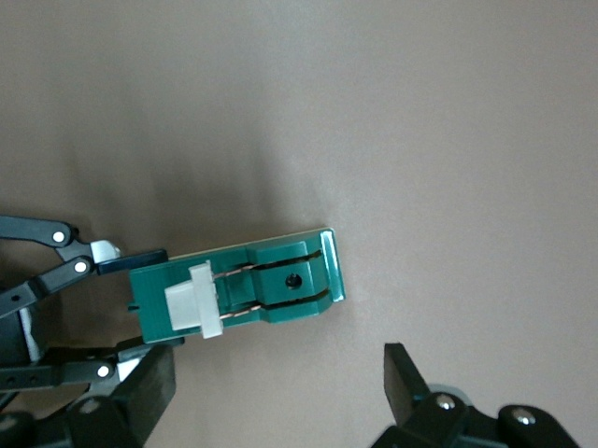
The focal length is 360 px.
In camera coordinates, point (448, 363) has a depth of 9.8 inches.
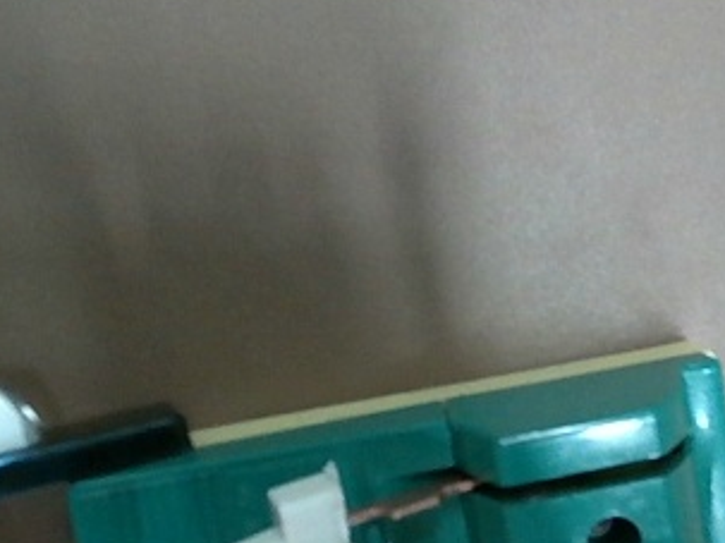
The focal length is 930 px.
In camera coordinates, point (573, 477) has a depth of 5.9 inches.
